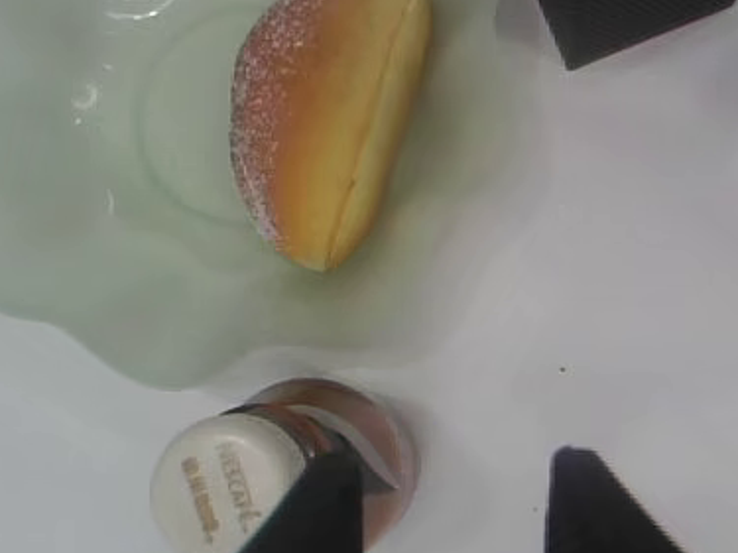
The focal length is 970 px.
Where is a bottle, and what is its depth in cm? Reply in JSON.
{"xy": [225, 475], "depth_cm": 20.2}
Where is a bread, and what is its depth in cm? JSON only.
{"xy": [329, 63], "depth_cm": 32.7}
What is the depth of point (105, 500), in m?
0.371
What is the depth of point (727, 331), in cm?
36.2
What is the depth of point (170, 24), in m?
0.397
